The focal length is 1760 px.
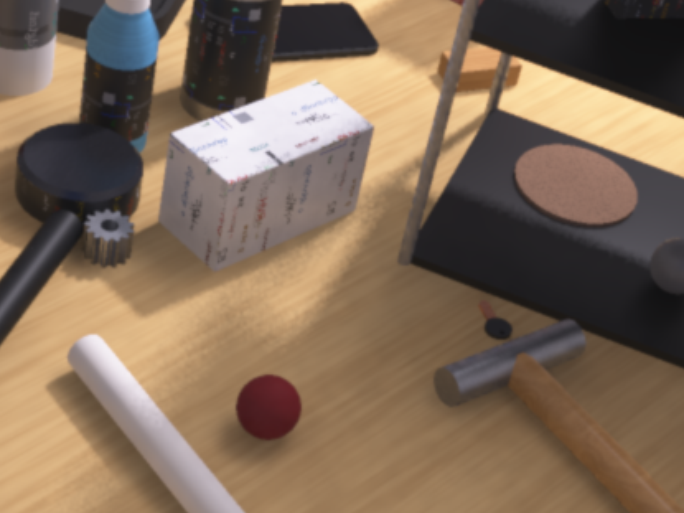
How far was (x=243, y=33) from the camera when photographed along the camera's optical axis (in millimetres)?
1263

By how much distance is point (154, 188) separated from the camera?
49.04 inches

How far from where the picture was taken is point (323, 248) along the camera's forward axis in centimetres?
122.9

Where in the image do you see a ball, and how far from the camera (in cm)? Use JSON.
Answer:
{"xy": [678, 266], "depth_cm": 122.0}

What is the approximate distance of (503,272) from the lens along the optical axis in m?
1.231

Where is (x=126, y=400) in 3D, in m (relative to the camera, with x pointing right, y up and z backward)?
(-0.128, -0.085, -1.050)

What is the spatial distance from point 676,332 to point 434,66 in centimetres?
33.8

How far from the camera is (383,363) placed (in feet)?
3.770

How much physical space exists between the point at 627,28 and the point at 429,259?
8.36 inches

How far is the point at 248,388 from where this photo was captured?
106.2 cm

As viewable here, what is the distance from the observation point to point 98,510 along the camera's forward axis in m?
1.013

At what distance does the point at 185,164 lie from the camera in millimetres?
1170

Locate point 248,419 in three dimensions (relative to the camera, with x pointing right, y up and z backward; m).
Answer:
(-0.056, -0.098, -1.057)
